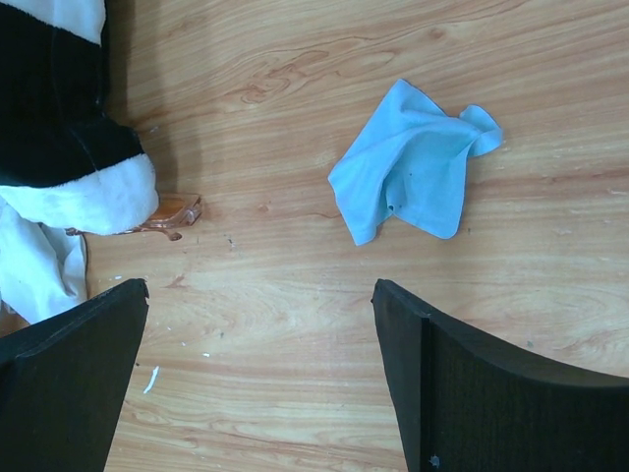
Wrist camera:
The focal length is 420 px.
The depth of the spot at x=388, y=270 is 31.6 cm.
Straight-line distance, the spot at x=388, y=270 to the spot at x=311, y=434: 14.5 cm.
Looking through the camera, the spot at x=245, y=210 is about 35.9 cm away.
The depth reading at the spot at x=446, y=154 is 28.9 cm.
